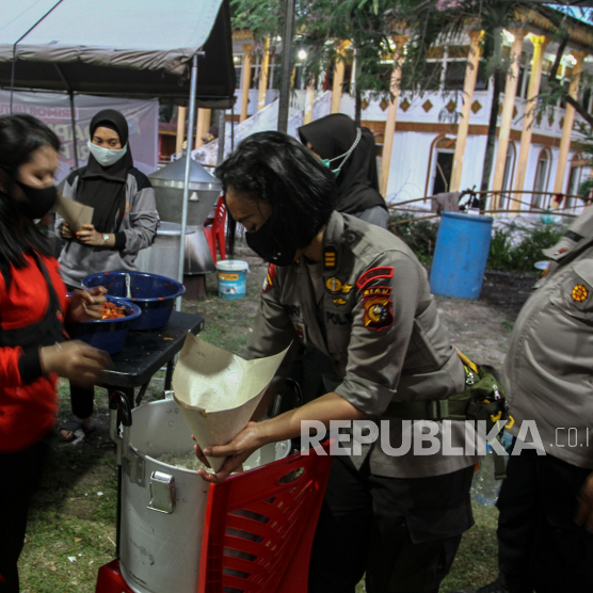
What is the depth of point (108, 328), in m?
2.342
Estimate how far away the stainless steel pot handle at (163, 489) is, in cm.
168.3
